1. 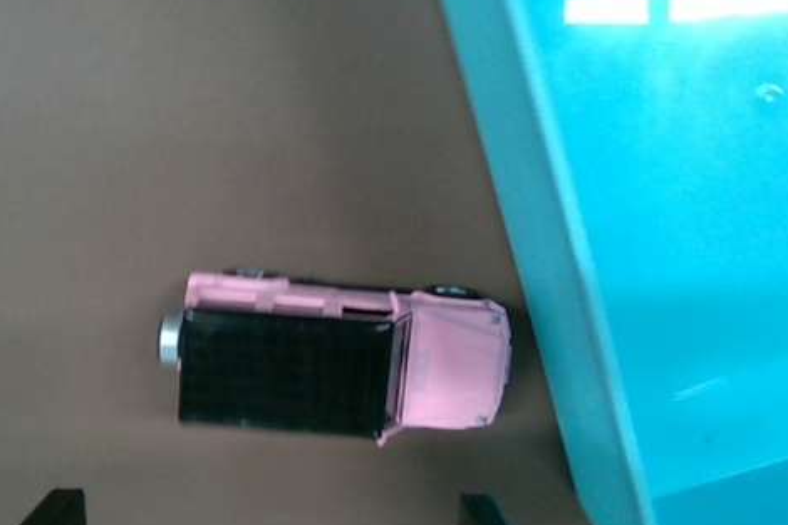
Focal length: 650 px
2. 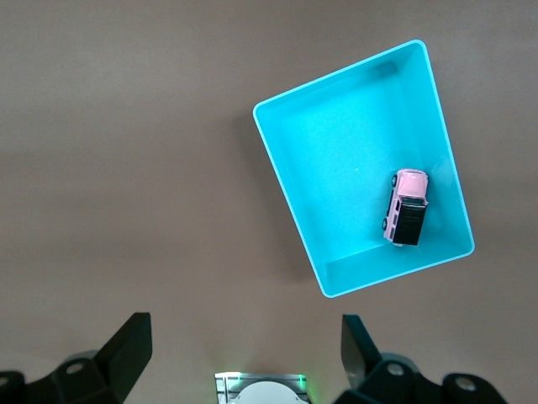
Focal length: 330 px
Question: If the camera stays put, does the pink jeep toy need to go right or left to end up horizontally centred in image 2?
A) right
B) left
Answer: B)

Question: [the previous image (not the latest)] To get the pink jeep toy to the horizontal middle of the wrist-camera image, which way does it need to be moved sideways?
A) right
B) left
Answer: A)

